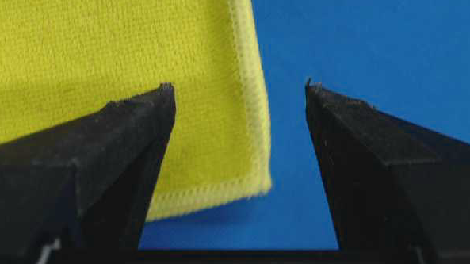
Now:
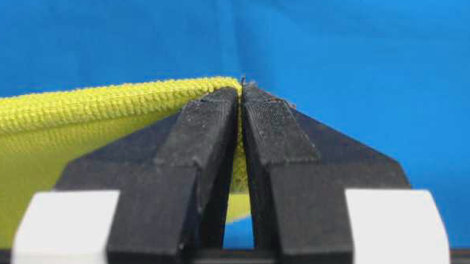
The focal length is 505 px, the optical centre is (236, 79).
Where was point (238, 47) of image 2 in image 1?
out of view
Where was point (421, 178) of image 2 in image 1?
out of view
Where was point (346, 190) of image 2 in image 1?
on the gripper
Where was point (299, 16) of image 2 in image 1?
out of view
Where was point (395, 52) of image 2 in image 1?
out of view
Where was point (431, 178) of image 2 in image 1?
out of view
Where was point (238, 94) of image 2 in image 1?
on the gripper
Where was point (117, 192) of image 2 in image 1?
on the gripper
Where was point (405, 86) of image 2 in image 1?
out of view
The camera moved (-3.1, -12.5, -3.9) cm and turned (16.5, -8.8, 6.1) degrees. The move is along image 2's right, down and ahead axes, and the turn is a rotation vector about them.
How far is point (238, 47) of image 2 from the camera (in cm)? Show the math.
In image 1: out of view, so can't triangulate
Estimated depth ≈ 27.5 cm
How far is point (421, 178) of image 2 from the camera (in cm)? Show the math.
In image 1: out of view, so can't triangulate
Estimated depth ≈ 25.4 cm
